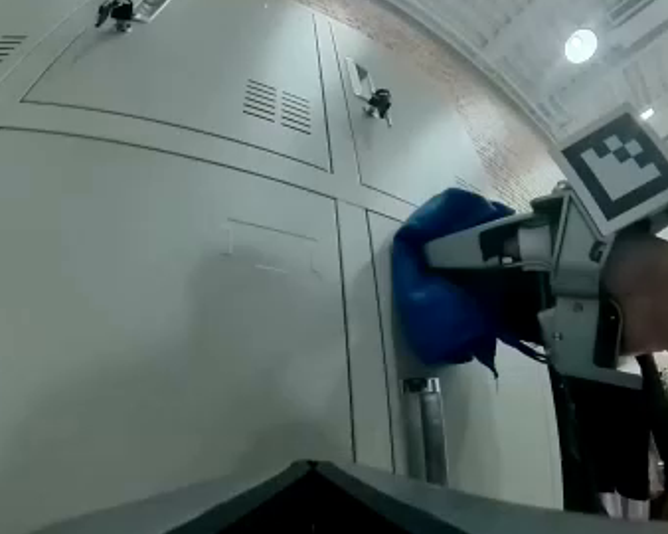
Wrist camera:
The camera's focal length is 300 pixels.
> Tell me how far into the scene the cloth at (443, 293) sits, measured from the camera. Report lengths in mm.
216 mm
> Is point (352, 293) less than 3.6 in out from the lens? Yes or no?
No
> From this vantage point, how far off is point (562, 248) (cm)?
15.5 cm
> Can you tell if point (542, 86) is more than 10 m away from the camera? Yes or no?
No
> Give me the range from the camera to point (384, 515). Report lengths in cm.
5.9 cm
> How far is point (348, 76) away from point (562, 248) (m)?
0.367 m
